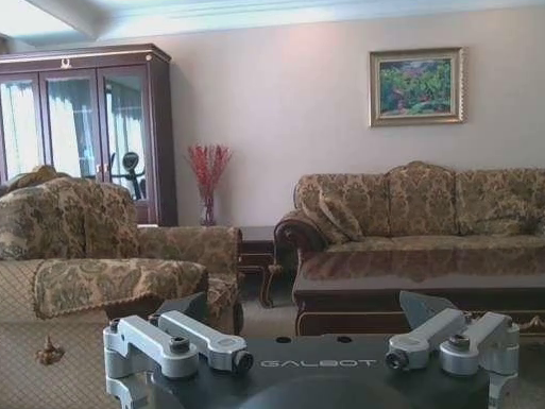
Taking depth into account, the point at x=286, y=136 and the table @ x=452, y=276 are 2.2 m apart.
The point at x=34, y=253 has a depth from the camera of 1.6 m.
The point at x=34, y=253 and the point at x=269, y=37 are 2.7 m apart.
